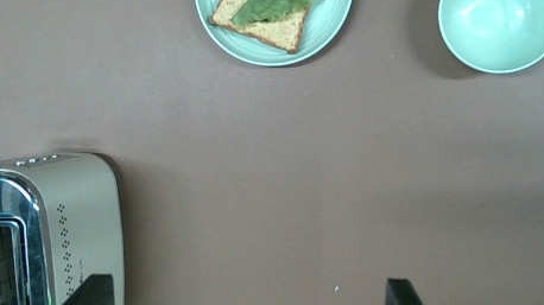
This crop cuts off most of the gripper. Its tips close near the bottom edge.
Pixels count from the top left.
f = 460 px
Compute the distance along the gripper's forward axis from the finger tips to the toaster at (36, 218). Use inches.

That'd be 11.5 in.

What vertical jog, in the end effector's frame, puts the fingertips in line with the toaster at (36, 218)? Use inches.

The gripper should go 2.1 in down.

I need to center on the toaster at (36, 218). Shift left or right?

Going by the photo, left.

